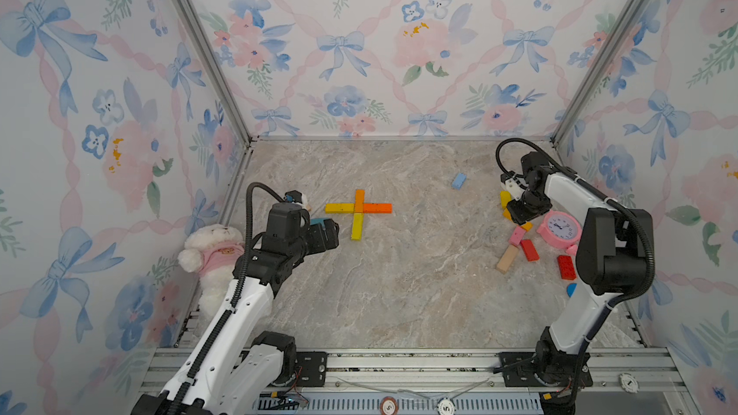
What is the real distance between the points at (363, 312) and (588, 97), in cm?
97.6
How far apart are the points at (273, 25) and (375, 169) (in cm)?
54.0
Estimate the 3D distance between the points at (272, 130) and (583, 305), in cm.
109.7
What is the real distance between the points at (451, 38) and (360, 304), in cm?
79.3
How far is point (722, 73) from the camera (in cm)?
65.8
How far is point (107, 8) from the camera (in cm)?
63.2
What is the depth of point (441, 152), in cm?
119.1
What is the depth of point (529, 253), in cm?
93.4
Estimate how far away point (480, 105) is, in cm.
114.7
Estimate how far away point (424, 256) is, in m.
0.94
